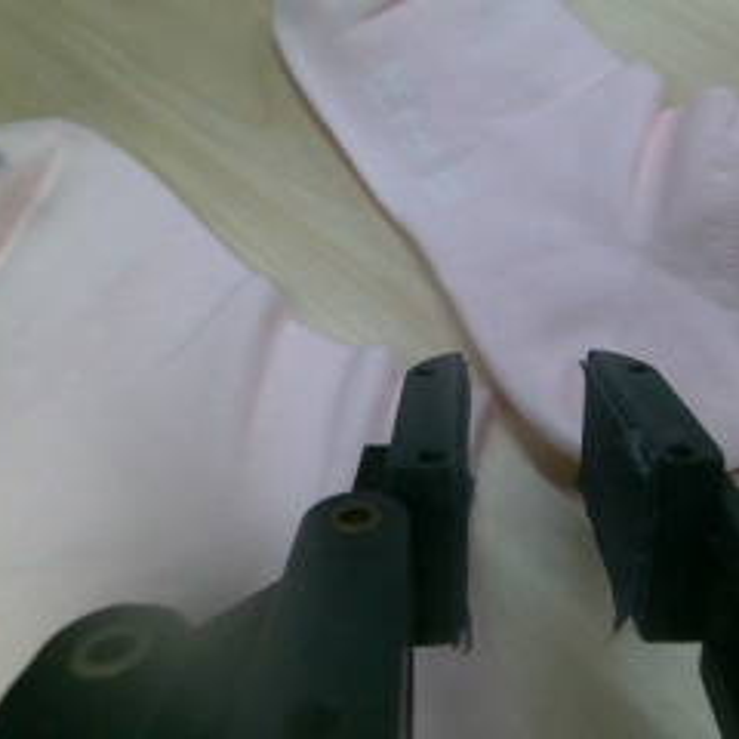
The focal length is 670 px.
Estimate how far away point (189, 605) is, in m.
0.101
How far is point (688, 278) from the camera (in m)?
0.147
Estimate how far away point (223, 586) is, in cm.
10.5
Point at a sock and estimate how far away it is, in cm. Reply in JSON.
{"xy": [592, 207], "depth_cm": 15.7}
